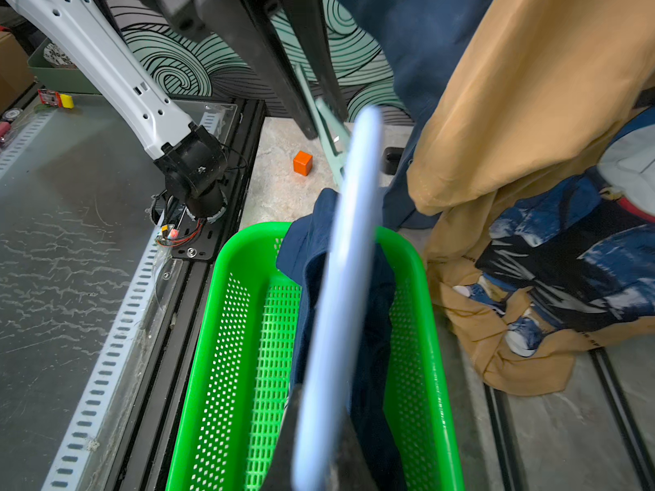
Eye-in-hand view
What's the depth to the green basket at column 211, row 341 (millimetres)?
About 299mm from the camera.
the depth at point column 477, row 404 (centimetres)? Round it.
About 38cm.
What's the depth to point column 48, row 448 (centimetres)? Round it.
32cm or so.
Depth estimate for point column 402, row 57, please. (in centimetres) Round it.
26cm or so.
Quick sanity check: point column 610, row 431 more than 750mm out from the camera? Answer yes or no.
no
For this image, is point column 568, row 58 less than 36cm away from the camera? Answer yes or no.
yes
